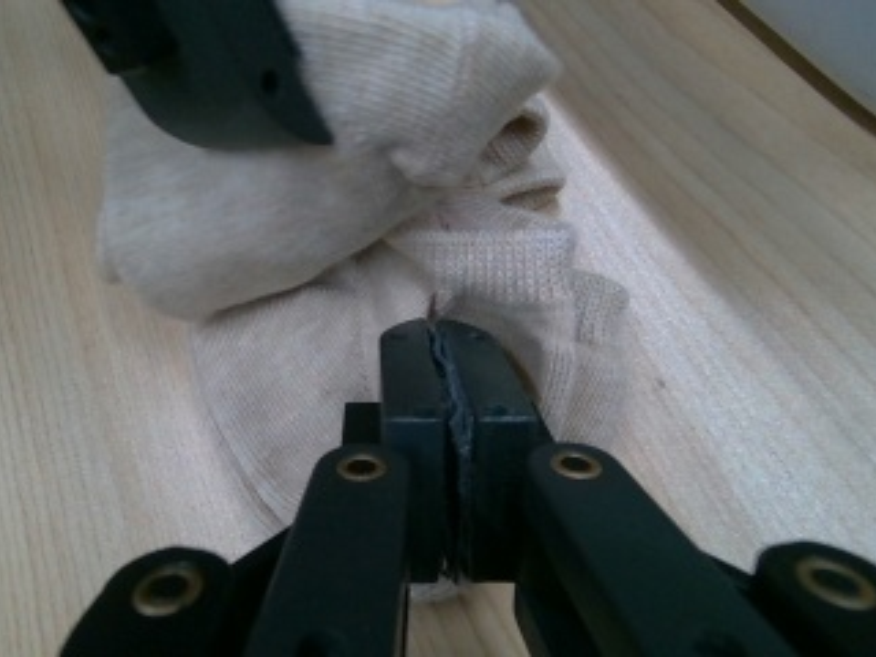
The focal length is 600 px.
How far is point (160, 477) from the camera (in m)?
0.119
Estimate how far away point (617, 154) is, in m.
0.127
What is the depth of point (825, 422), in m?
0.102
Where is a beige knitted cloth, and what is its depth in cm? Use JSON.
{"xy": [297, 247], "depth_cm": 9.5}
